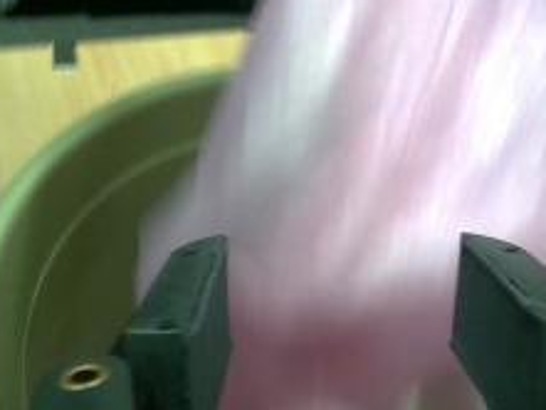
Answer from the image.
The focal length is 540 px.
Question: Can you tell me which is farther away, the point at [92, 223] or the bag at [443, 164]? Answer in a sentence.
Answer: That's the point at [92, 223].

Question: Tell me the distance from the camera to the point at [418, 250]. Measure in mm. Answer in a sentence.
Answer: The depth is 148 millimetres.

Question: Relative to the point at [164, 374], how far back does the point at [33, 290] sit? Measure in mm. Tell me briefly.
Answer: Looks like 107 millimetres.

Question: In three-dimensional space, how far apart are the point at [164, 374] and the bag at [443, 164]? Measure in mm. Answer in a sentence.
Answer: My estimate is 110 millimetres.

